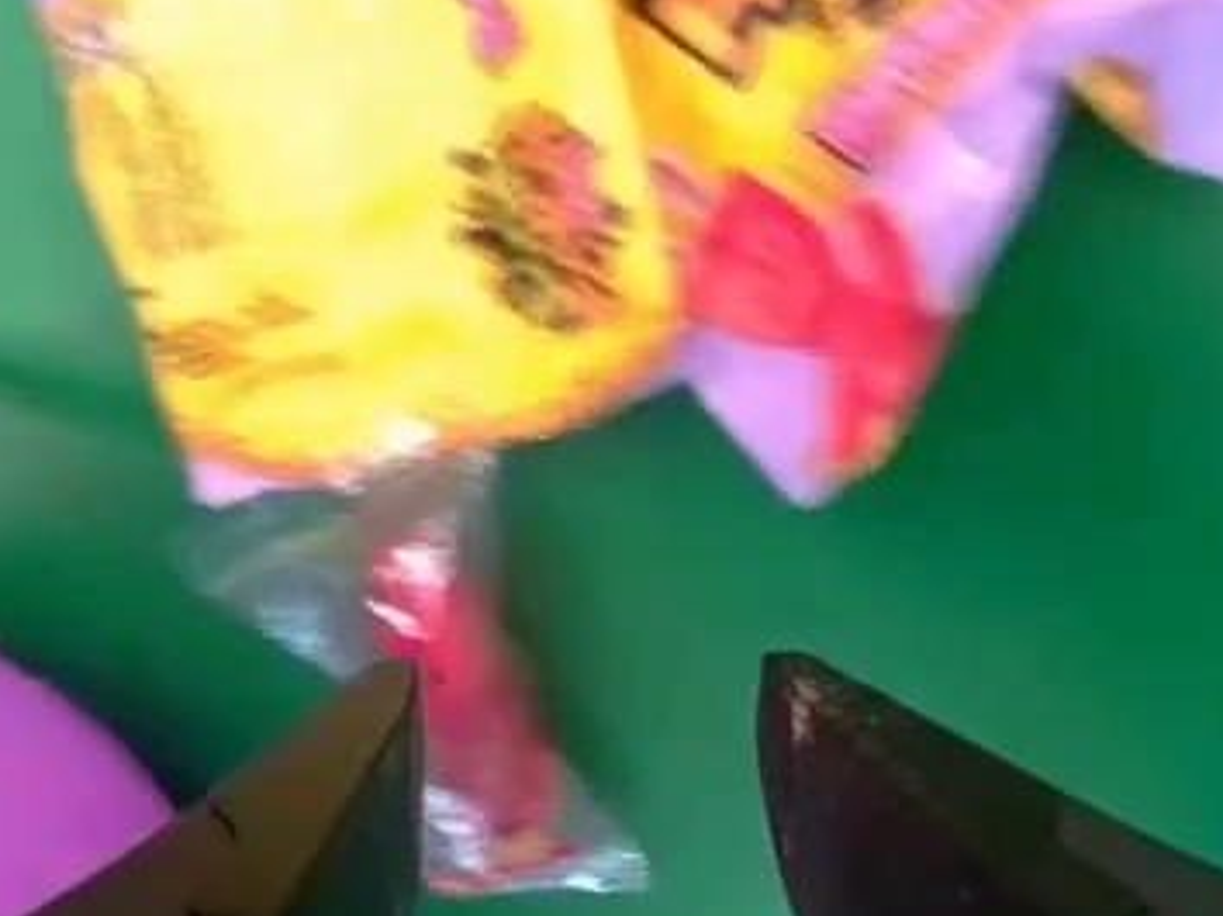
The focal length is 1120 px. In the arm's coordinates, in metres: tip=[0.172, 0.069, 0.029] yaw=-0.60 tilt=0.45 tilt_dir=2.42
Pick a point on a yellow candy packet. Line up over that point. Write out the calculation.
Yellow candy packet: pixel (357, 129)
Spot straight below the gripper: (683, 606)
Offset right in the picture ≈ -0.036 m
Offset up in the picture ≈ 0.055 m
Picture right, in the arm's axes = (cos(yaw), sin(yaw)) = (cos(-0.60), sin(-0.60)) = (0.825, -0.565)
Picture up, in the arm's axes = (-sin(yaw), cos(yaw)) = (0.565, 0.825)
Move = offset right · picture right + offset up · picture up = -0.036 · (0.825, -0.565) + 0.055 · (0.565, 0.825) = (0.001, 0.066) m
Target = tip + move = (0.172, 0.069) + (0.001, 0.066) = (0.173, 0.135) m
Length of the move = √(0.001² + 0.066²) = 0.066 m
Lined up to begin with (within 0.02 m)? 0.066 ≥ 0.02, so no
